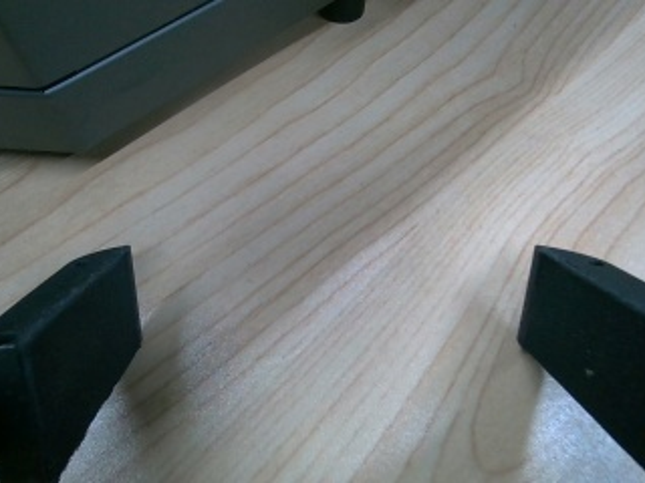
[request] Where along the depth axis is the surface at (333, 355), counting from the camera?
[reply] From the lens, the surface at (333, 355) is about 7.1 centimeters away.
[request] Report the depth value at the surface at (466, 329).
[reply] The surface at (466, 329) appears at a camera distance of 7.5 centimeters.
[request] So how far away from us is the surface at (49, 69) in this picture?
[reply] The z-distance from the camera to the surface at (49, 69) is 6.5 centimeters.
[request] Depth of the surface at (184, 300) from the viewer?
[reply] The surface at (184, 300) lies at roughly 7.3 centimeters from the camera.
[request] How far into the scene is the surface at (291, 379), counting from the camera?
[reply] Along the camera's viewing axis, the surface at (291, 379) is 6.8 centimeters out.
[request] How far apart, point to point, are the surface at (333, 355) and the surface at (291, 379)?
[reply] A straight line from the surface at (333, 355) to the surface at (291, 379) would be 0.8 centimeters long.
